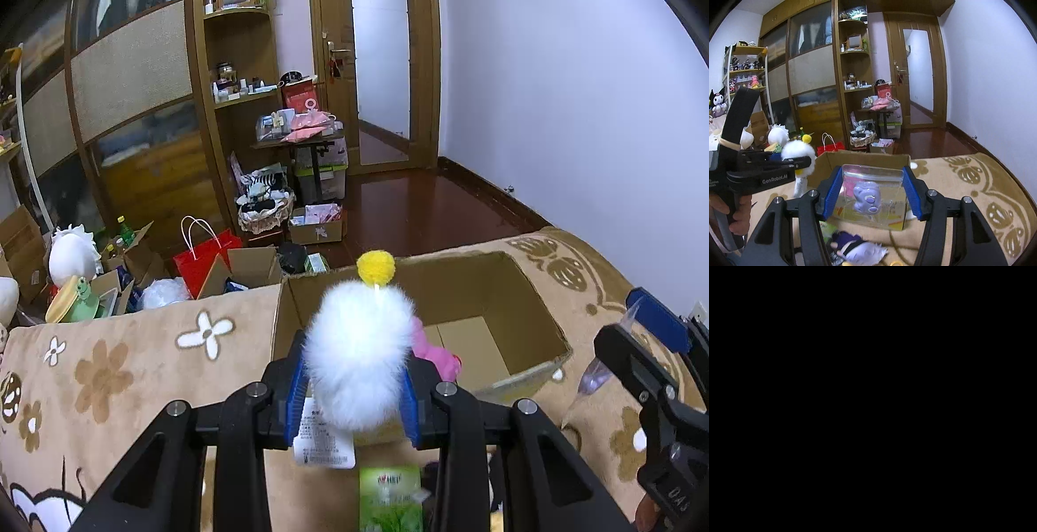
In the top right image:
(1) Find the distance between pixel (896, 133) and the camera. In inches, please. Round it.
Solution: 63 inches
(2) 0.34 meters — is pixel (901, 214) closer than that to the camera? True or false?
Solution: true
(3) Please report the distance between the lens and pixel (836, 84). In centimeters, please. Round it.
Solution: 122 centimeters
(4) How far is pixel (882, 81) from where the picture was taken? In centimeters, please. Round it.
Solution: 162 centimeters
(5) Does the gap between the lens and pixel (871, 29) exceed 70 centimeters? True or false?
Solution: true
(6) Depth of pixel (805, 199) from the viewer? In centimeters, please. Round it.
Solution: 7 centimeters
